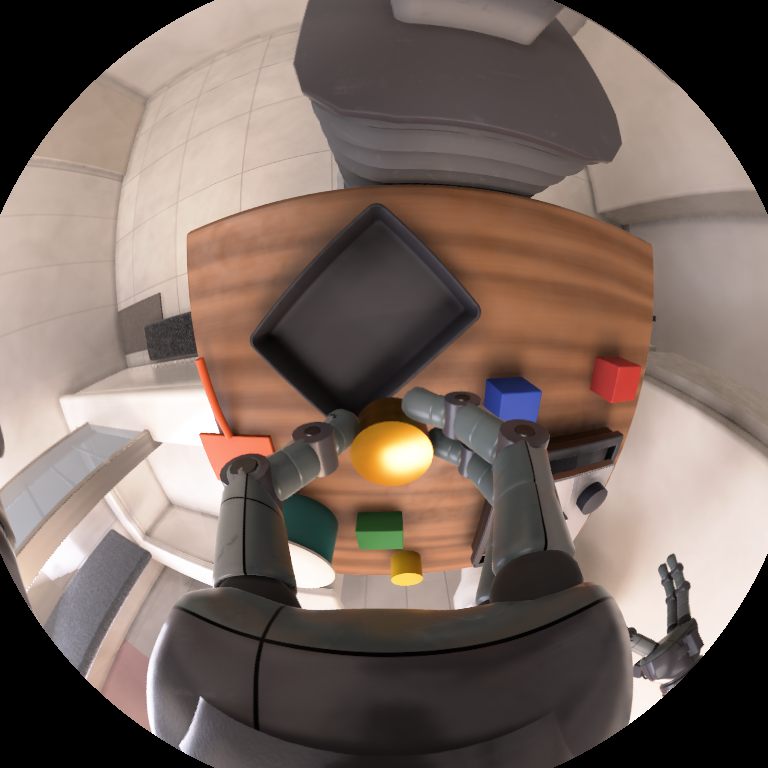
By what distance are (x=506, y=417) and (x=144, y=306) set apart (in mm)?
1784

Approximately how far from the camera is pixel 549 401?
285mm

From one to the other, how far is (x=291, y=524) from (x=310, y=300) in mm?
279

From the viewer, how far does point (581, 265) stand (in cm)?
22.3

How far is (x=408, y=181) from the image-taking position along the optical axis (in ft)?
0.734

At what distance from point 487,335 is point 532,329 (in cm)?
6.0

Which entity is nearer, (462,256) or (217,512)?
(462,256)

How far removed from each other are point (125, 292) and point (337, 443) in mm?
1951

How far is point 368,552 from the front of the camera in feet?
1.283

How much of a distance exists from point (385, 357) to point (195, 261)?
27.1 cm

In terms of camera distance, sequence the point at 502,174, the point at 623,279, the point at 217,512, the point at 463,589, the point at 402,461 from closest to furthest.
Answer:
the point at 402,461 → the point at 502,174 → the point at 623,279 → the point at 463,589 → the point at 217,512

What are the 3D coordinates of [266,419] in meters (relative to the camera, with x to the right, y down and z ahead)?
(-0.151, 0.045, 0.298)

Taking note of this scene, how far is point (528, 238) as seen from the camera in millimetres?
219

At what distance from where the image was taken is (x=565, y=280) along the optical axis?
0.232 meters

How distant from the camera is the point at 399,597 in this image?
3.755 ft

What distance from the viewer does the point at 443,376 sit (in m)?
0.276

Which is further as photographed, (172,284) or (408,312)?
(172,284)

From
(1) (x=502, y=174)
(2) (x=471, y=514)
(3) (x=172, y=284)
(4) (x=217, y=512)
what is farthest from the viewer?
(4) (x=217, y=512)

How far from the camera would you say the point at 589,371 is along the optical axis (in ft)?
0.885

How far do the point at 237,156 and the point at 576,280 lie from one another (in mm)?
1477

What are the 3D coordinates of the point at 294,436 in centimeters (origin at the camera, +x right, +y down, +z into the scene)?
(-3.7, 2.2, 9.9)

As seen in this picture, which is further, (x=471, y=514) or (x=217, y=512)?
(x=217, y=512)

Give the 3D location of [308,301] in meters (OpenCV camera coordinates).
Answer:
(-0.079, -0.086, 0.246)
